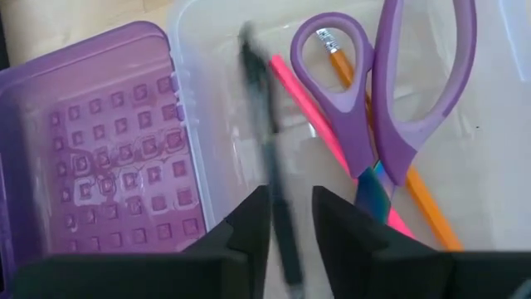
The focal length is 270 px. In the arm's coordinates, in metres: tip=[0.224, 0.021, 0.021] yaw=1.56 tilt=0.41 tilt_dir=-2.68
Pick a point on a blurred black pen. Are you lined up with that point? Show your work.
Blurred black pen: pixel (270, 141)
Spot straight below the gripper: (299, 188)
Gap right in the picture ≈ -0.015 m
Gap up in the picture ≈ 0.025 m
Picture right, in the arm's axes = (cos(yaw), sin(yaw)) = (cos(1.56), sin(1.56)) = (0.011, 1.000)
Picture up, in the arm's axes = (-sin(yaw), cos(yaw)) = (-1.000, 0.011)
Move = gap right × picture right + gap up × picture up = -0.015 × (0.011, 1.000) + 0.025 × (-1.000, 0.011) = (-0.025, -0.015) m
Goal = tip + move = (0.224, 0.021) + (-0.025, -0.015) = (0.199, 0.006) m
Distance to move = √((-0.025)² + (-0.015)²) = 0.029 m
Lined up (within 0.02 m)? 0.029 ≥ 0.02, so no
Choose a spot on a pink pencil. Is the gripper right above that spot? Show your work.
Pink pencil: pixel (319, 124)
Spot straight below the gripper: (299, 188)
Gap right in the picture ≈ 0.012 m
Gap up in the picture ≈ 0.032 m
Picture right, in the arm's axes = (cos(yaw), sin(yaw)) = (cos(1.56), sin(1.56)) = (0.011, 1.000)
Picture up, in the arm's axes = (-sin(yaw), cos(yaw)) = (-1.000, 0.011)
Move = gap right × picture right + gap up × picture up = 0.012 × (0.011, 1.000) + 0.032 × (-1.000, 0.011) = (-0.032, 0.012) m
Goal = tip + move = (0.224, 0.021) + (-0.032, 0.012) = (0.192, 0.033) m
Distance to move = √((-0.032)² + 0.012²) = 0.034 m
Lined up (within 0.02 m)? 0.034 ≥ 0.02, so no
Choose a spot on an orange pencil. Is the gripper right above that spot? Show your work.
Orange pencil: pixel (419, 187)
Spot straight below the gripper: (299, 188)
Gap right in the picture ≈ 0.058 m
Gap up in the picture ≈ 0.002 m
Picture right, in the arm's axes = (cos(yaw), sin(yaw)) = (cos(1.56), sin(1.56)) = (0.011, 1.000)
Picture up, in the arm's axes = (-sin(yaw), cos(yaw)) = (-1.000, 0.011)
Move = gap right × picture right + gap up × picture up = 0.058 × (0.011, 1.000) + 0.002 × (-1.000, 0.011) = (-0.001, 0.058) m
Goal = tip + move = (0.224, 0.021) + (-0.001, 0.058) = (0.223, 0.079) m
Distance to move = √((-0.001)² + 0.058²) = 0.058 m
Lined up (within 0.02 m)? 0.058 ≥ 0.02, so no
